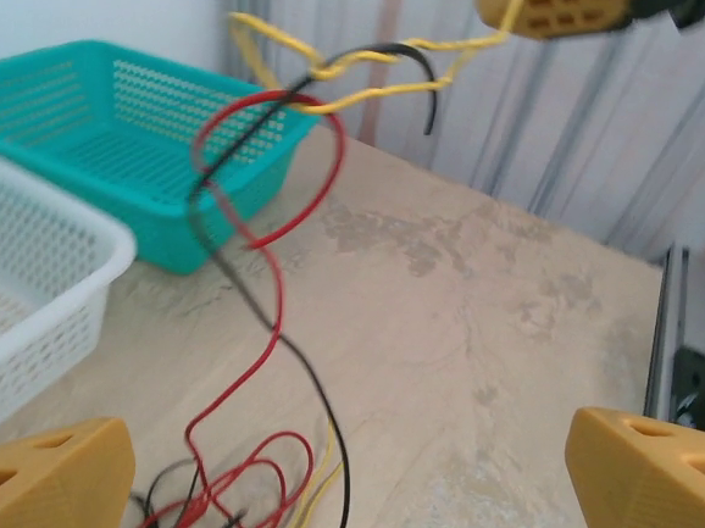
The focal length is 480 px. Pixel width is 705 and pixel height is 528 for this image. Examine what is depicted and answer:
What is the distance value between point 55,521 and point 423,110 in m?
0.728

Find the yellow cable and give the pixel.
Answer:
(376,92)

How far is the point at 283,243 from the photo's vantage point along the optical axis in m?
0.516

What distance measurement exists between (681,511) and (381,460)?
306 mm

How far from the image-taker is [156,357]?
382 mm

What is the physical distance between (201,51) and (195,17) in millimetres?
60

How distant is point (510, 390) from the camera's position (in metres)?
0.416

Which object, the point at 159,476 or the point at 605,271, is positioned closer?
the point at 159,476

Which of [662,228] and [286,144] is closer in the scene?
[286,144]

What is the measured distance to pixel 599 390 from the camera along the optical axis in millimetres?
431

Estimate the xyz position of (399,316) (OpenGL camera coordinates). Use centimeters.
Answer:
(4.5, -5.0, -46.1)

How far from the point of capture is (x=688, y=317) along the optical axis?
52.7cm

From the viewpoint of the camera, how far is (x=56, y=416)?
0.332 meters

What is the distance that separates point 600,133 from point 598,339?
290 mm

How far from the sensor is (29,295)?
39.4 centimetres

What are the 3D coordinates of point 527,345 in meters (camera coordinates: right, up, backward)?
(0.168, -0.078, -0.460)

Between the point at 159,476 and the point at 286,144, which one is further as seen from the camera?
the point at 286,144

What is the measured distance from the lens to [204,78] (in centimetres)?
56.4
